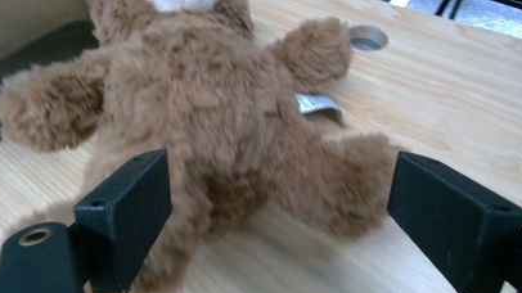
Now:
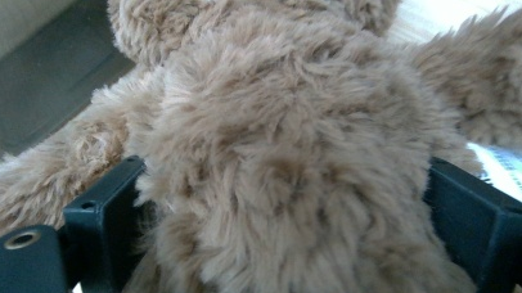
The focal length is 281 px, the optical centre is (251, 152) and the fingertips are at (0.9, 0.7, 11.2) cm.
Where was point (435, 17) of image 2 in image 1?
[274, 33]
